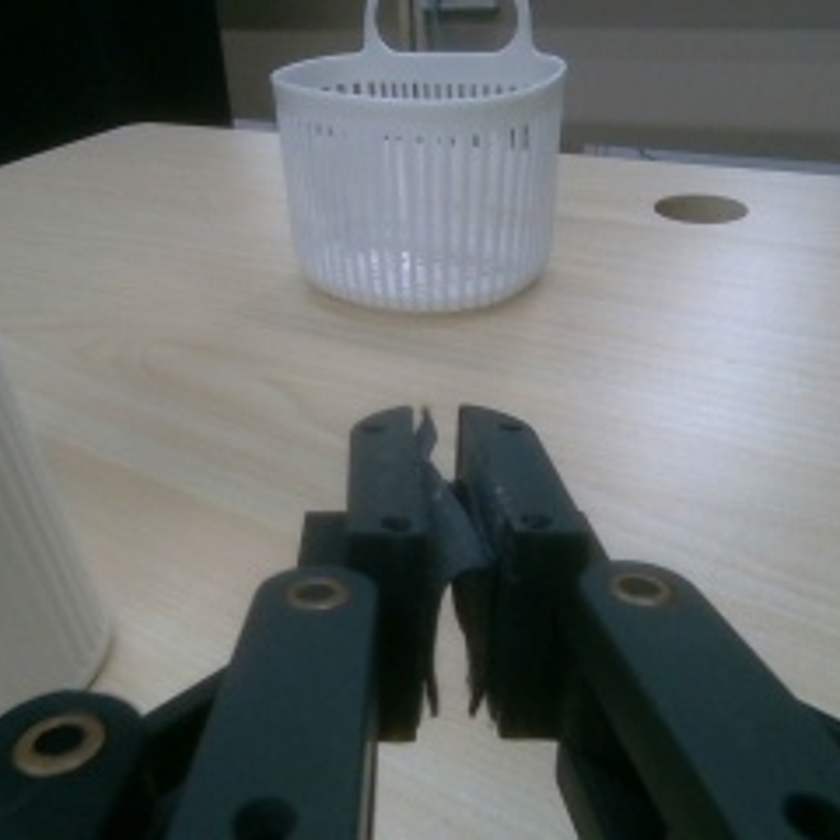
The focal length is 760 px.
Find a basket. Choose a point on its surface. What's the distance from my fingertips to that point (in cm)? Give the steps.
Where the fingertips would meet: at (426, 464), depth ~ 11.2 cm
Basket: at (414, 131), depth ~ 28.8 cm
Ahead = object depth - fingertip depth = 28.8 - 11.2 = 17.6 cm
Right of the fingertips ~ 1.0 cm
Down from the fingertips ~ -11.6 cm
Distance = sqrt(ahead**2 + right**2 + down**2) = sqrt(17.6**2 + 1.0**2 + (-11.6)**2) = 21.1 cm
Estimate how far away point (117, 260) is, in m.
0.43
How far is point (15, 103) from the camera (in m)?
1.17
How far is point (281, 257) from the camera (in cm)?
41.7
